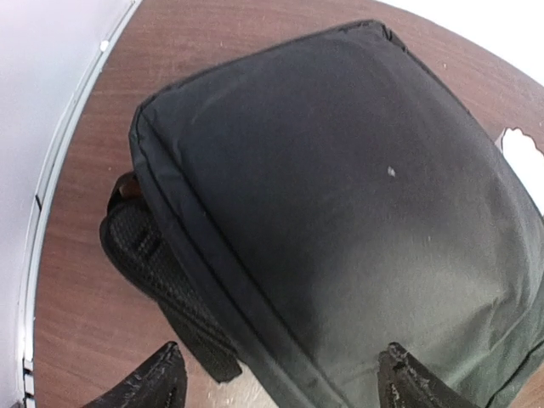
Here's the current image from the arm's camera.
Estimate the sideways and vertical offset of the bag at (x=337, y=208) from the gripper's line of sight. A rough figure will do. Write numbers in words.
right: three centimetres, up: two centimetres
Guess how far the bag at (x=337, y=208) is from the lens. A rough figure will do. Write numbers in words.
sixteen centimetres
